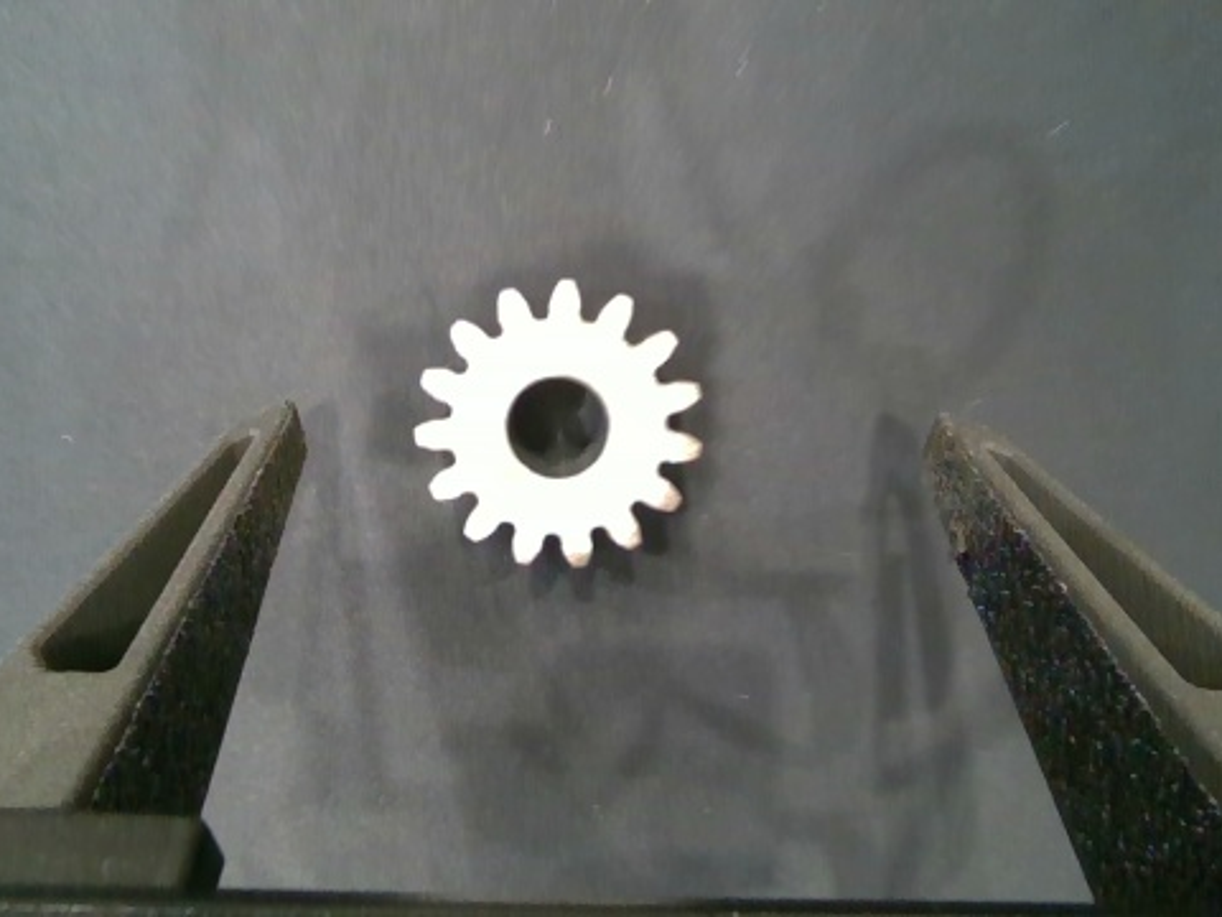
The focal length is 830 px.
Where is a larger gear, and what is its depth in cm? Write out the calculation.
Location: (548, 347)
Edge pixels: (549, 533), (571, 282)
Span in pixels = √((571 - 549)² + (533 - 282)²) = 252 px
Real span ≈ 3.8 cm
Depth = focal length · real span / span in pixels = 830 · 3.8 / 252 = 12.5 cm
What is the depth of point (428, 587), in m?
0.153
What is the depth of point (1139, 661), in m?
0.079
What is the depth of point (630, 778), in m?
0.159
